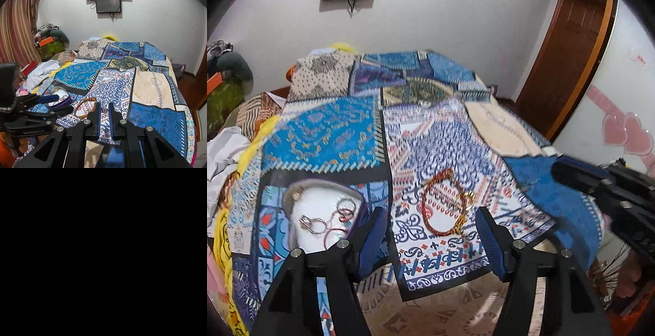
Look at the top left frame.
Prompt: The patchwork bedspread seen at x=154, y=86 nearer to the lens than the surface at x=52, y=119?
[A] No
[B] Yes
Response: A

Prompt: The surface at x=117, y=34 nearer to the lens than the surface at x=122, y=130?
[A] Yes
[B] No
Response: B

Prompt: The surface at x=58, y=41 nearer to the lens than the surface at x=91, y=83?
[A] No
[B] Yes
Response: A

Prompt: The surface at x=107, y=137 nearer to the lens than the surface at x=72, y=42?
[A] Yes
[B] No
Response: A

Prompt: How far is the surface at x=91, y=83 from the patchwork bedspread seen at x=154, y=86?
[A] 0.251 m
[B] 0.983 m
[C] 0.497 m
[D] 0.127 m
Response: A

Prompt: Q: distance between the surface at x=122, y=130 and the surface at x=52, y=119?
[A] 0.108 m
[B] 0.059 m
Response: A

Prompt: Measure the straight-line distance from the surface at x=117, y=34 to the surface at x=72, y=42.
[A] 0.951 m
[B] 0.307 m
[C] 0.653 m
[D] 0.448 m
Response: A

